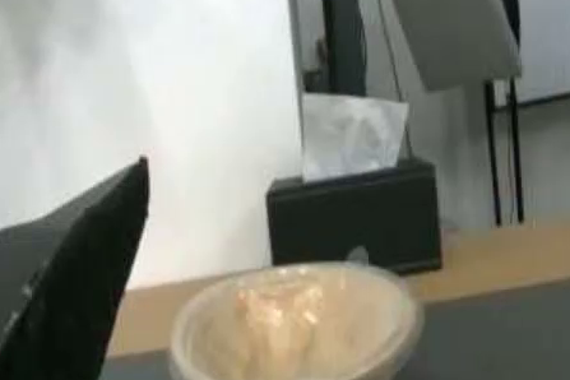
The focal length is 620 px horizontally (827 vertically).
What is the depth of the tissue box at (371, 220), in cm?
72.3
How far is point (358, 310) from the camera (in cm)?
44.0
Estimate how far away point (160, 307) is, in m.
0.78
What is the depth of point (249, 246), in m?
0.89
